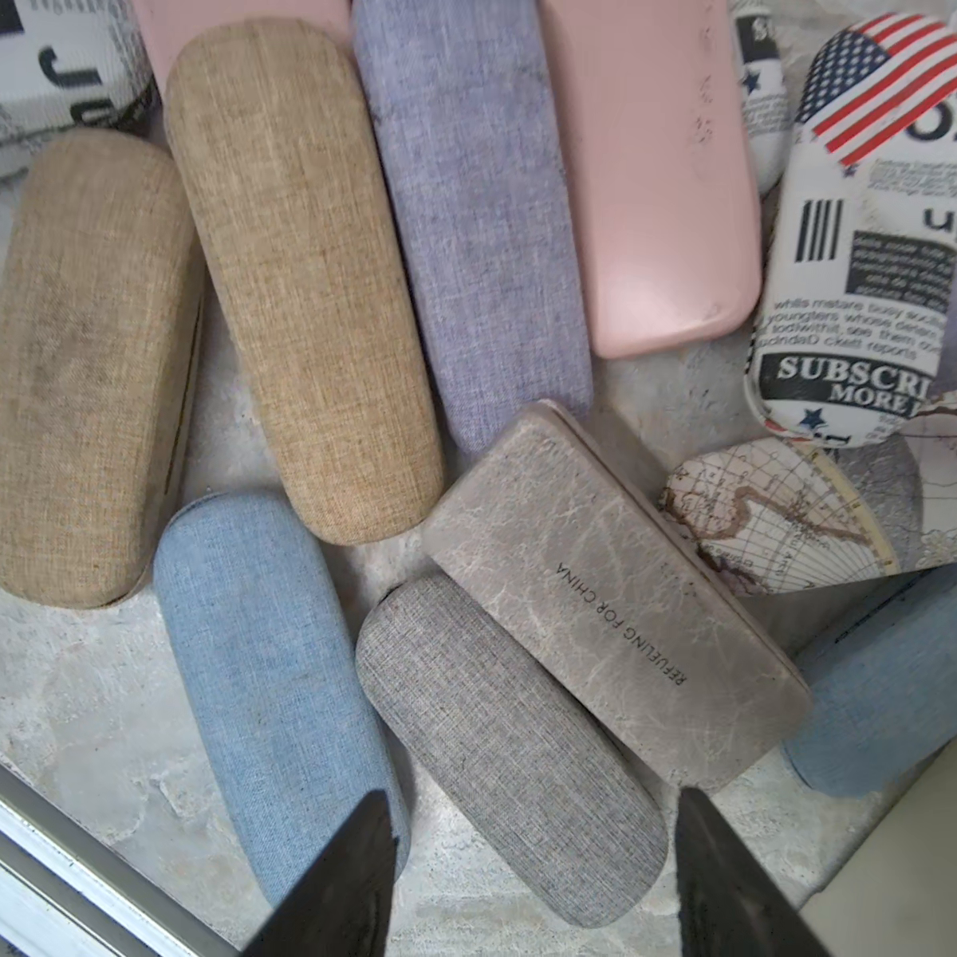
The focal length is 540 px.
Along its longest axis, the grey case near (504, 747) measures 158 mm.
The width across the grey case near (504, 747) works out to 60 mm.
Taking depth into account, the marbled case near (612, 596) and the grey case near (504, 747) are 70 mm apart.
